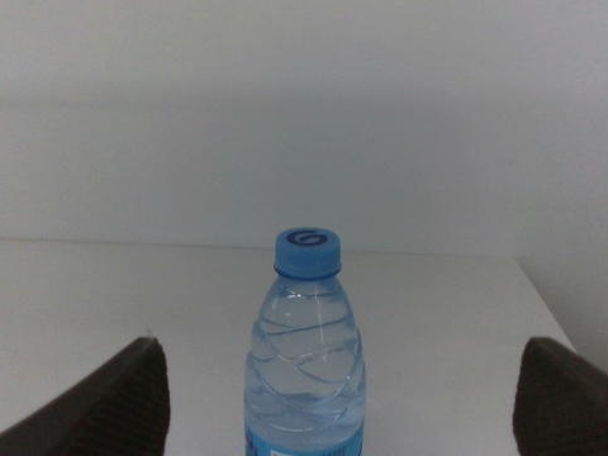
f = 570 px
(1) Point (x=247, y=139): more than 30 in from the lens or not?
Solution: no
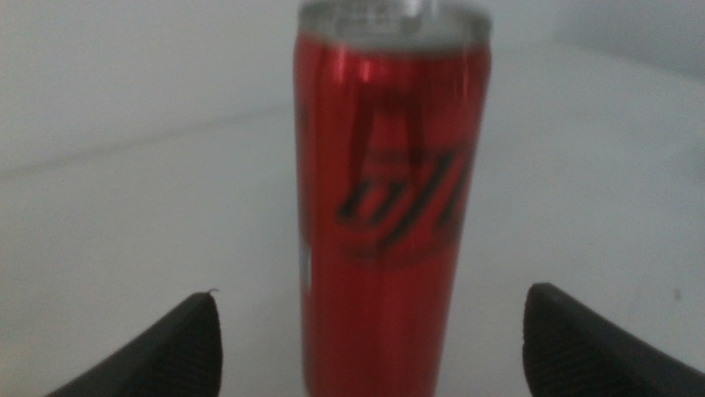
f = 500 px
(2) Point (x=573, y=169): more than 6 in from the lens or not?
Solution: yes
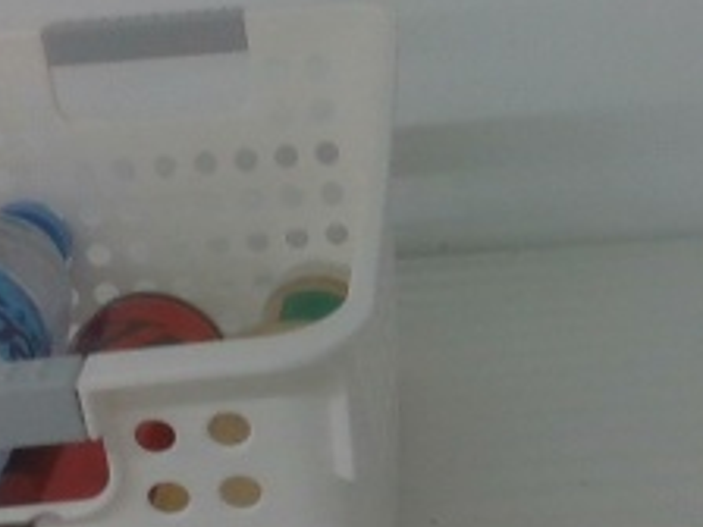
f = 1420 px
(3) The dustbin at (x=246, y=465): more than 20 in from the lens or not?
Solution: no
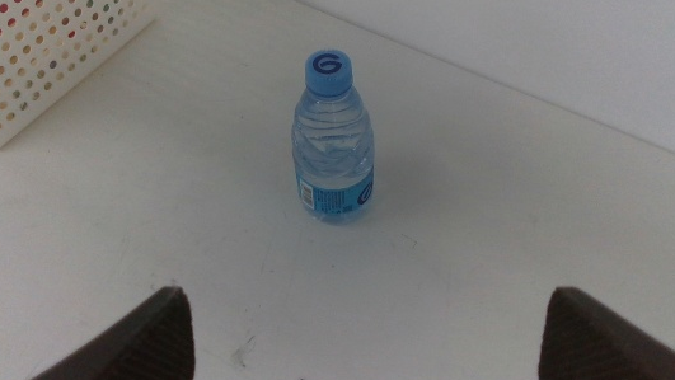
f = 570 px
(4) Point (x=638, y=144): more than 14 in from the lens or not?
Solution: yes
